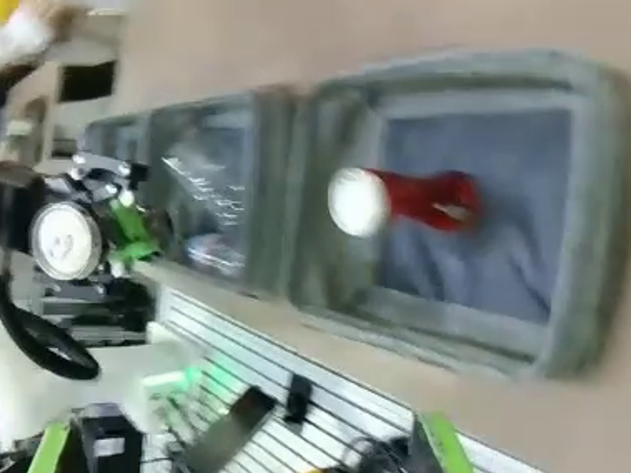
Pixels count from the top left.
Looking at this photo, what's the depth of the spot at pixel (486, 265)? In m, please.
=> 0.475 meters
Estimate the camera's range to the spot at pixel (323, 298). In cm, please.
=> 56.9 centimeters
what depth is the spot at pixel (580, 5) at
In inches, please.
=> 16.6 inches
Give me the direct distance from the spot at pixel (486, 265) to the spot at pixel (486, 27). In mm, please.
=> 206 millimeters
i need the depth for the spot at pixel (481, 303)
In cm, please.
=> 47.4 centimeters
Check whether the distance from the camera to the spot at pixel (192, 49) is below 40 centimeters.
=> Nope
